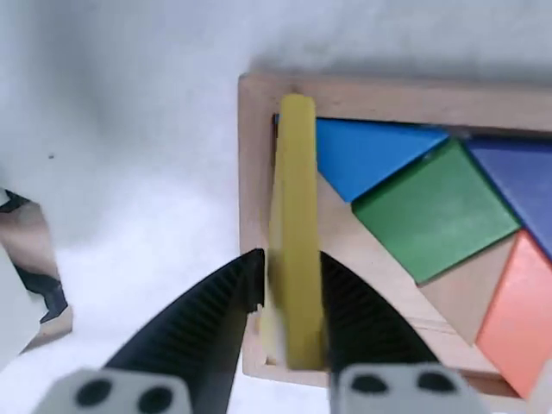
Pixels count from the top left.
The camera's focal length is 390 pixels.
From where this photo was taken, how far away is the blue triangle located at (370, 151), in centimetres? 11.6
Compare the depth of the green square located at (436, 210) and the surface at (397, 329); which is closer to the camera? surface at (397, 329)
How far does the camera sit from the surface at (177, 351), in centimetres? 8.5
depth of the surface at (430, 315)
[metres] 0.148
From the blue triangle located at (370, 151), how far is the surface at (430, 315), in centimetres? 7.2
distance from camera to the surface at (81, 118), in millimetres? 130
